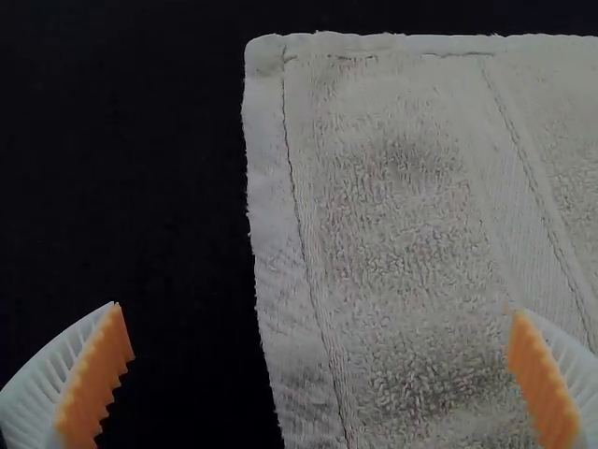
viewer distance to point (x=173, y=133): 5.9 inches
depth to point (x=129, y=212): 5.5 inches
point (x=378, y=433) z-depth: 4.5 inches
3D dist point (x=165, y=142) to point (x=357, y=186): 2.4 inches
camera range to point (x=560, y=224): 5.4 inches
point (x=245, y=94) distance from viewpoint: 6.2 inches
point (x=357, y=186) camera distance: 5.6 inches
